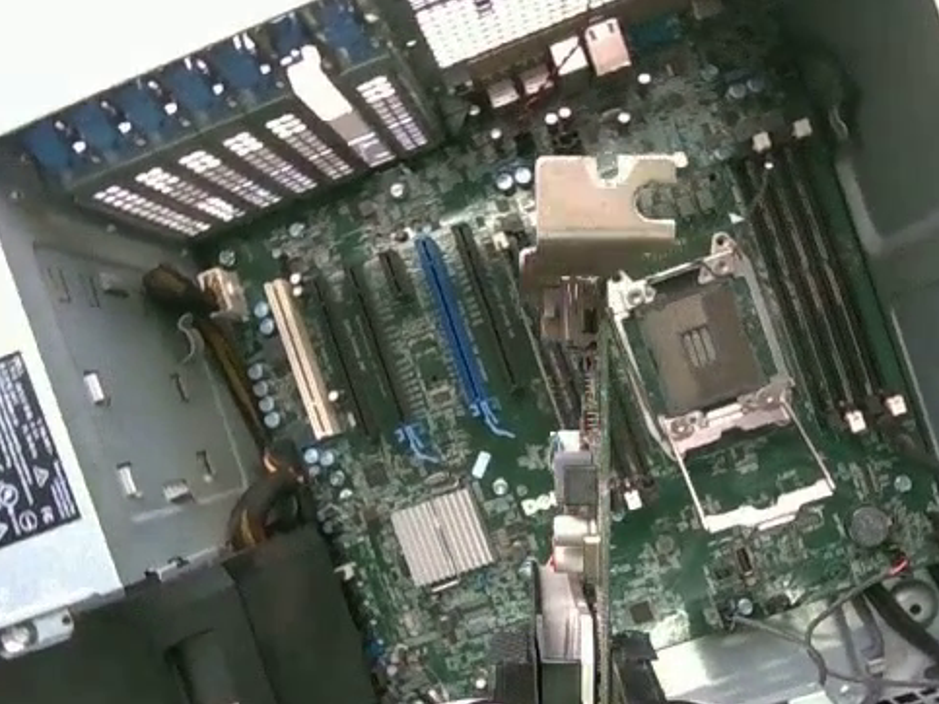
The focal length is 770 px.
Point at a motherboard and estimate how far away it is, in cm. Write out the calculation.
Location: (399, 362)
Endpoints: (299, 448), (861, 261)
Size in the image = √((861 - 299)² + (448 - 261)²) = 592 px
Actual size ≈ 30.5 cm
Distance = focal length · actual size / size in the image = 770 · 30.5 / 592 = 39.7 cm
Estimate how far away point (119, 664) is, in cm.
27.0
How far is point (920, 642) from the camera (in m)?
0.40
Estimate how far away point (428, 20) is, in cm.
31.4
